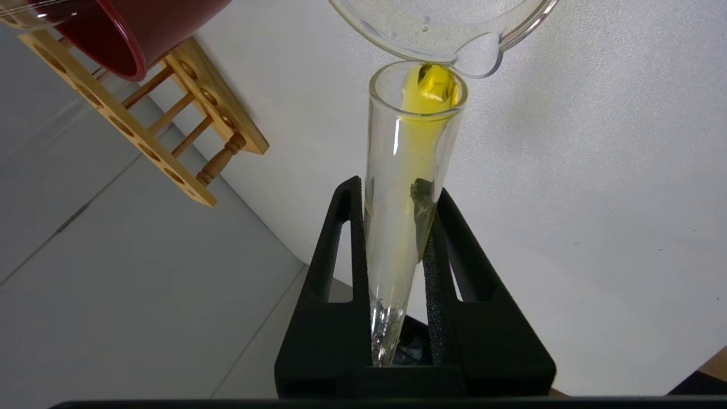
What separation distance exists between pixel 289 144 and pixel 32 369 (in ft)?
1.492

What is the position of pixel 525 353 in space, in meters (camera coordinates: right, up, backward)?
(0.031, -0.029, -0.069)

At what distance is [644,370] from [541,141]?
0.871 feet

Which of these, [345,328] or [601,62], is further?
[601,62]

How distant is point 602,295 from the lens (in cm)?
25.7

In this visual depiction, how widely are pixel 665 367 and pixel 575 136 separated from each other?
0.244 m

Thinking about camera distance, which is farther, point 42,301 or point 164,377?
point 164,377

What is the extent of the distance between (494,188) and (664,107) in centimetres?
10.4

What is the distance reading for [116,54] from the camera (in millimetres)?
178

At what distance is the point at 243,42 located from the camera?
0.260 metres

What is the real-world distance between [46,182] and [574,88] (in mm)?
533

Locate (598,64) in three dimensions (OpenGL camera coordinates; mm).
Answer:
(91, 52, -139)

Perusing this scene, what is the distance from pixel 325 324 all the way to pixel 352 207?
0.046m

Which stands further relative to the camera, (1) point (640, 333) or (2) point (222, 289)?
(2) point (222, 289)

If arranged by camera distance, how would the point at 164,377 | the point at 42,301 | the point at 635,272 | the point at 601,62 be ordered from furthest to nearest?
the point at 164,377 > the point at 42,301 > the point at 635,272 > the point at 601,62

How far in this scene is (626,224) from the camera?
19.4cm

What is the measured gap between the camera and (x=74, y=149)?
1.433 feet

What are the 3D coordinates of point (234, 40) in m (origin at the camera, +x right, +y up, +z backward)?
(-0.091, 0.117, -0.265)

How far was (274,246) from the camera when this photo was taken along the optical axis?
0.736 meters

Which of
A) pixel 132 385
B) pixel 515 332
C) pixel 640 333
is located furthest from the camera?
pixel 132 385

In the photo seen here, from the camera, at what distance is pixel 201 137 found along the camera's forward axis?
49.1 centimetres

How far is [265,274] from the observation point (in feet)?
2.412

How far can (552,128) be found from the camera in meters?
0.173
